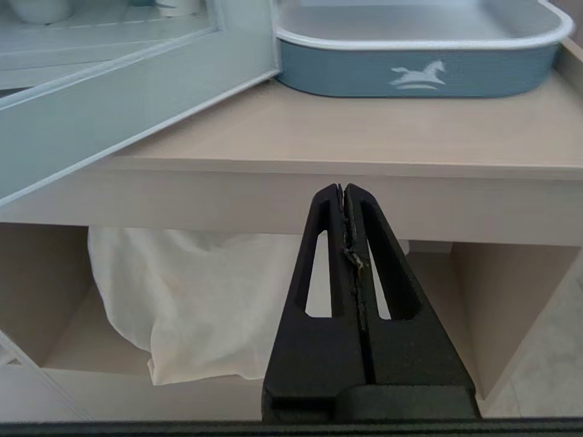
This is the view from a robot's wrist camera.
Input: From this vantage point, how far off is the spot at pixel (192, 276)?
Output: Around 26 inches
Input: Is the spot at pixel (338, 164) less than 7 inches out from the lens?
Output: No
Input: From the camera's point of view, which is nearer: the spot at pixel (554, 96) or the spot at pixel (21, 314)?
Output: The spot at pixel (554, 96)
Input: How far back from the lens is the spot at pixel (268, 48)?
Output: Around 17 inches
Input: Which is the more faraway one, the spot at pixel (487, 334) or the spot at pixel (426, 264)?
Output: The spot at pixel (426, 264)
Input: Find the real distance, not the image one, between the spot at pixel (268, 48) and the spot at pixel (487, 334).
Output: Around 23 inches
